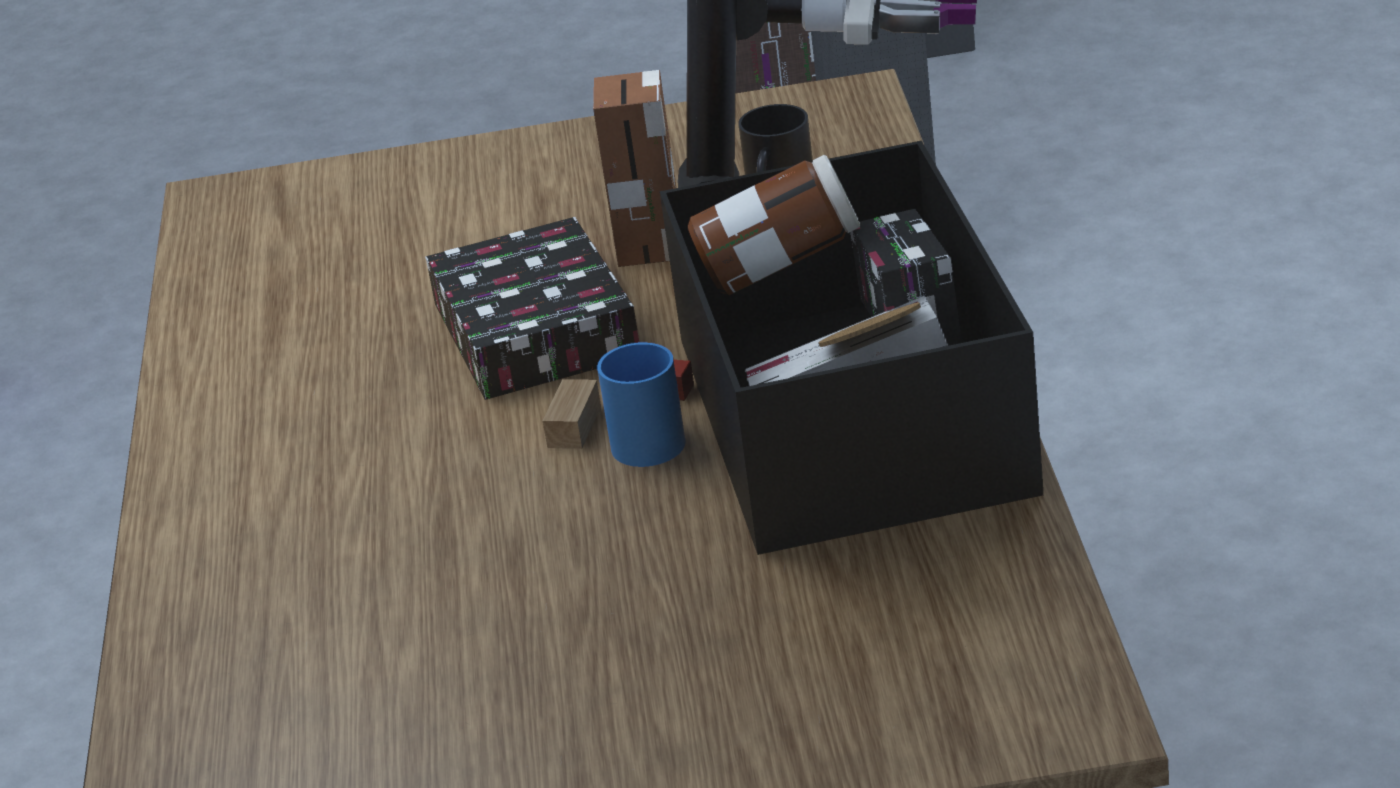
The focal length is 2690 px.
Operator: what depth is the mug near [641, 404] at
Give it in meters.
Robot: 2.45
Operator: What depth would a depth sensor at the camera report for the block near [571, 414]? Give it in meters.
Robot: 2.52
Operator: Depth reading at the box near [531, 306]? Give it in meters.
Robot: 2.65
Operator: Need the closer of the spot at pixel [1227, 150] and the spot at pixel [769, 496] to the camera.
Robot: spot at pixel [769, 496]
Operator: please estimate depth for the coaster near [869, 324]
Give it in meters.
Robot: 2.35
Operator: If you measured straight from the mug near [641, 404] to the box near [531, 306] with a ruler, what would you get? Give it in meters.
Robot: 0.24
Operator: am i right that the spot at pixel [475, 349] is further from camera than the spot at pixel [873, 671]
Reply YES or NO.
Robot: YES
